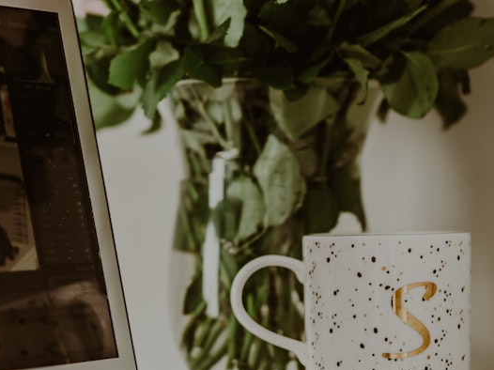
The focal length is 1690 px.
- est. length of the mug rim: 91 millimetres
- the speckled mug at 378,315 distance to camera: 909 millimetres
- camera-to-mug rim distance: 915 millimetres
